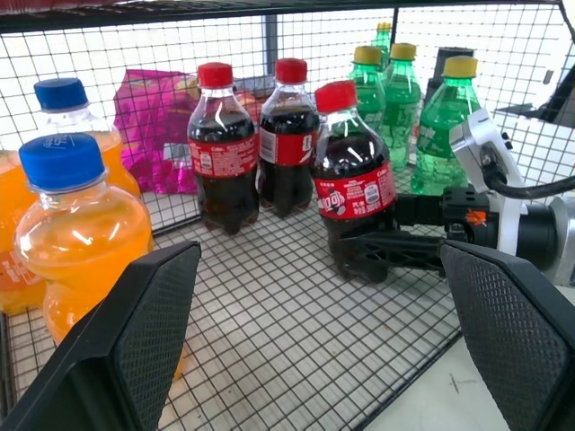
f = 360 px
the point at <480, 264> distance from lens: 3.3 inches
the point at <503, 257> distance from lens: 3.2 inches
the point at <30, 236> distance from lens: 5.9 inches
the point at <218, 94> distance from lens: 11.6 inches
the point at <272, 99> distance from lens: 13.2 inches
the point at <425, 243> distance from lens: 9.6 inches
